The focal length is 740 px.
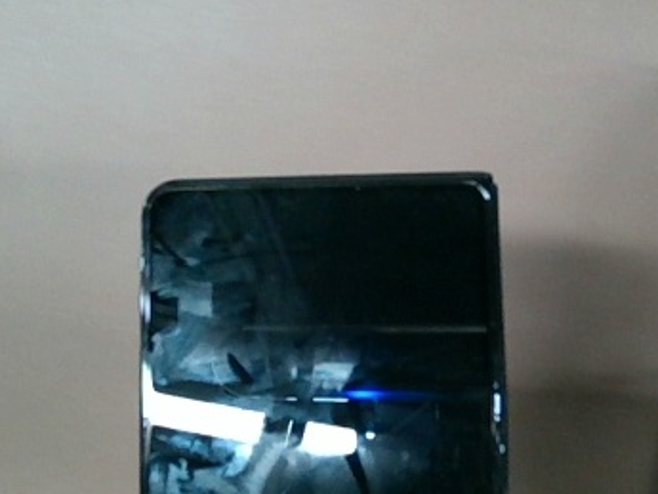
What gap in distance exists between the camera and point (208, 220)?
14.5 cm

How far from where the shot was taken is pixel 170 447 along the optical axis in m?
0.14

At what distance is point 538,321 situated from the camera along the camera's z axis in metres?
0.34

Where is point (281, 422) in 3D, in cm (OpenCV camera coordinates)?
(-0.9, 3.3, 14.0)

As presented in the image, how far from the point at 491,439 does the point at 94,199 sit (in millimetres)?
252

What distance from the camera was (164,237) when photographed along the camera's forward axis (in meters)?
0.15

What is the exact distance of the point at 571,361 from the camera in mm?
338

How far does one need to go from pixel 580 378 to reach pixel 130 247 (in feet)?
0.71

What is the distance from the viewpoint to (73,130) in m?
0.34

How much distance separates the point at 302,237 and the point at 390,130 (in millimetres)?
195

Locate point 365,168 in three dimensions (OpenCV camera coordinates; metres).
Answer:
(0.017, -0.035, 0.331)

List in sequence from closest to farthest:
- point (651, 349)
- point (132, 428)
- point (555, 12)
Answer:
point (555, 12)
point (651, 349)
point (132, 428)

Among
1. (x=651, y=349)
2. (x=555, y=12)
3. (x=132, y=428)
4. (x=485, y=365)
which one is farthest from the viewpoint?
(x=132, y=428)

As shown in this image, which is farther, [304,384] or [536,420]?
[536,420]

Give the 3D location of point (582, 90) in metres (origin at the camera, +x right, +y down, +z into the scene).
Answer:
(0.111, -0.068, 0.319)

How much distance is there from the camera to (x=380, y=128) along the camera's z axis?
0.33 m

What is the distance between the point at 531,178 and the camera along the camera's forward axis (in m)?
0.33

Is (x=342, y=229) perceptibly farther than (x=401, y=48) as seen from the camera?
No

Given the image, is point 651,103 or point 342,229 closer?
point 342,229

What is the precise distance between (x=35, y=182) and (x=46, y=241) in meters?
0.03

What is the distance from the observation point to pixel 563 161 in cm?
32.4

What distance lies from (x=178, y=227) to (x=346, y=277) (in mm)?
34
